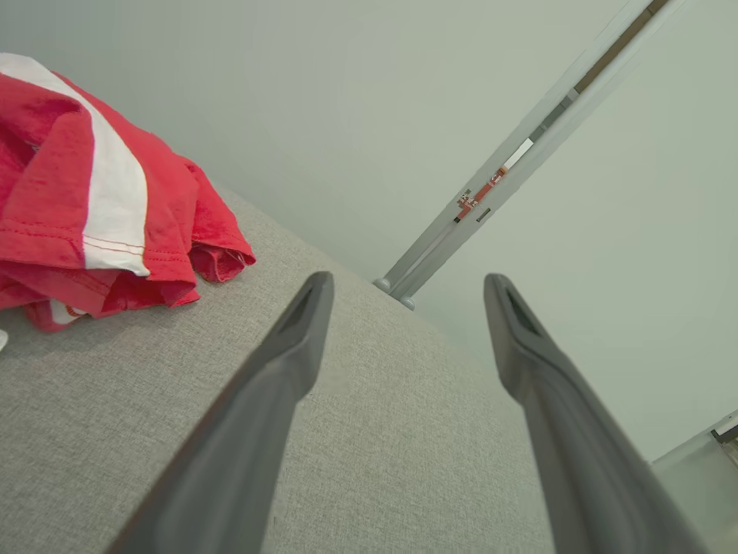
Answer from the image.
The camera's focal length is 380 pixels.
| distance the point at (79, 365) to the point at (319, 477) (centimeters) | 15 |
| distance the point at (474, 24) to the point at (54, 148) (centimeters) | 62 |
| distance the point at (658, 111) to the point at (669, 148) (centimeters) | 8 |
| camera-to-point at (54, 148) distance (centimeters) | 17 |
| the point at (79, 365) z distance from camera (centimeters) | 21 |
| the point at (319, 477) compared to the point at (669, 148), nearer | point at (319, 477) |
